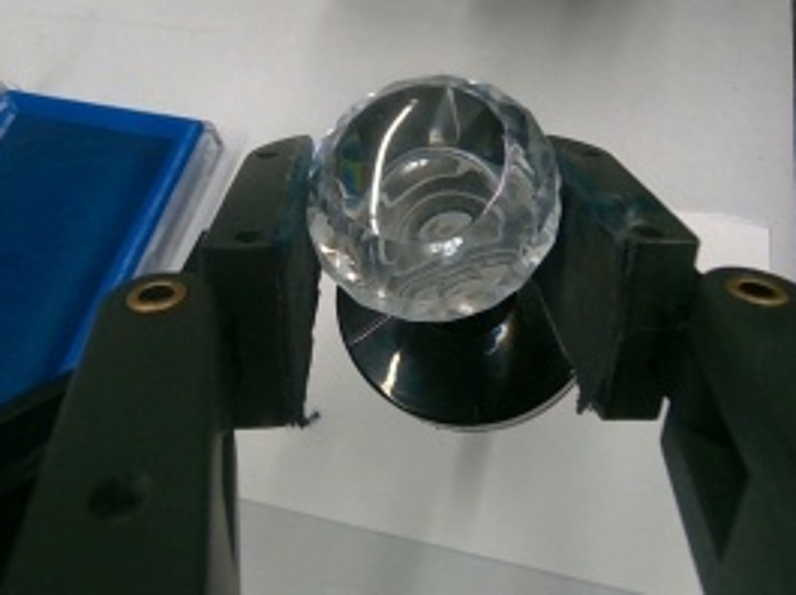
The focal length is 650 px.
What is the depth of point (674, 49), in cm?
22.8
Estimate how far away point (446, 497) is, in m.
0.171
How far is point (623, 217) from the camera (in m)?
0.084
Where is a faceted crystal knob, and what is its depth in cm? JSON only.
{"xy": [416, 253], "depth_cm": 9.3}
